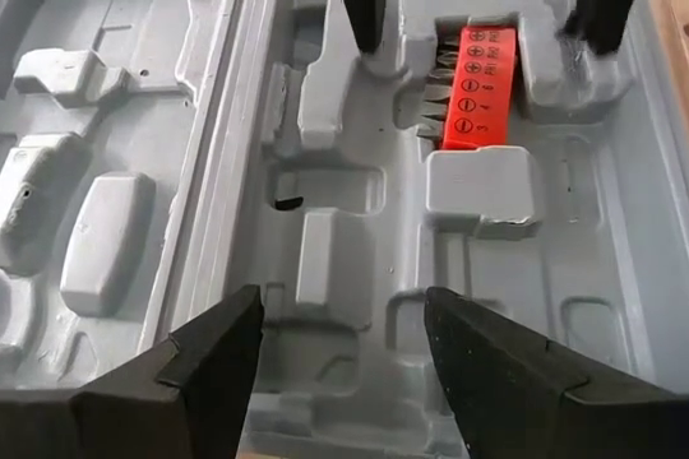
| the red bit holder at column 486, row 59_width | 1.6 cm |
| Euclidean distance the red bit holder at column 486, row 59 to the tool case at column 226, row 198 | 8.7 cm |
| lens-to-red bit holder at column 486, row 59 distance | 12.2 cm |
